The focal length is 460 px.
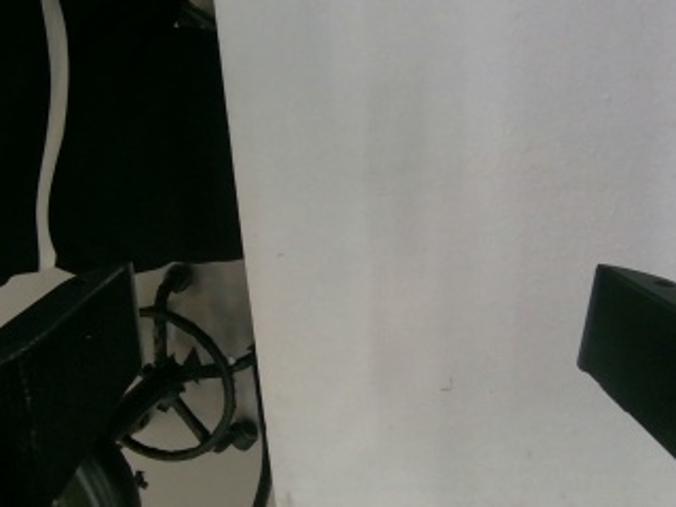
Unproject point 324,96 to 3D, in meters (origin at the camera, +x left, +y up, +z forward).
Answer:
(0.007, 0.075, 0.218)

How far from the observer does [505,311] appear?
225mm

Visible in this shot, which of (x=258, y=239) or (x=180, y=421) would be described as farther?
(x=180, y=421)

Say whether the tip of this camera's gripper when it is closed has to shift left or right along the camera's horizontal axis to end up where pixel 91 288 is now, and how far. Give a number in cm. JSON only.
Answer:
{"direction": "left", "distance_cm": 4.6}

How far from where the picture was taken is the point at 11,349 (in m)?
0.059

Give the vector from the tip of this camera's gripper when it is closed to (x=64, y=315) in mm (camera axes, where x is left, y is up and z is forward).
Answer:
(45, -3, -45)

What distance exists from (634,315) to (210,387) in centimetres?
99.0

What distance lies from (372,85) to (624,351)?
0.534ft

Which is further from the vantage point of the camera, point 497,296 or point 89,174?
point 89,174

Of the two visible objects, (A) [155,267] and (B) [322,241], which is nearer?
(B) [322,241]

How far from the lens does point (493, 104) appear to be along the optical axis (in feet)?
0.685

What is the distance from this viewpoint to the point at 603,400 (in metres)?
0.226

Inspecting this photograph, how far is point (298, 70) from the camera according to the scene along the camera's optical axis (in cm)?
21.8

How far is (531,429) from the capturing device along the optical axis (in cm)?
23.4

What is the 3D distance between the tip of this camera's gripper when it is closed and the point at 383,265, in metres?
0.119

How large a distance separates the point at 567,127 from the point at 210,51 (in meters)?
0.303

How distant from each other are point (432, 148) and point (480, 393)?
0.124m

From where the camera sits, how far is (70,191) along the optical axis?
13.93 inches

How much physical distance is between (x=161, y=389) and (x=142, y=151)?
68.9 cm

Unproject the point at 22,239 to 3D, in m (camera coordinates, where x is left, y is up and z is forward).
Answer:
(0.257, 0.011, 0.360)

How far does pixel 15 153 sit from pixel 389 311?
0.987ft

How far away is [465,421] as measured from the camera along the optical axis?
0.782ft

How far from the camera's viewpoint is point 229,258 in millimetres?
412

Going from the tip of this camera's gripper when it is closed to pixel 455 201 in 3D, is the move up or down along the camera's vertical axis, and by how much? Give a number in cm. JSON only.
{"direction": "up", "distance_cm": 3.1}

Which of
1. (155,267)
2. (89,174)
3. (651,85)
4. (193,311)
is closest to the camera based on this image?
(651,85)

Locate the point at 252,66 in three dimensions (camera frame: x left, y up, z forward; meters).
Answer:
(0.042, 0.091, 0.221)

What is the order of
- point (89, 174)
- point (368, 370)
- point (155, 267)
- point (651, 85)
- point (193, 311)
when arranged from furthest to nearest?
point (193, 311)
point (155, 267)
point (89, 174)
point (368, 370)
point (651, 85)
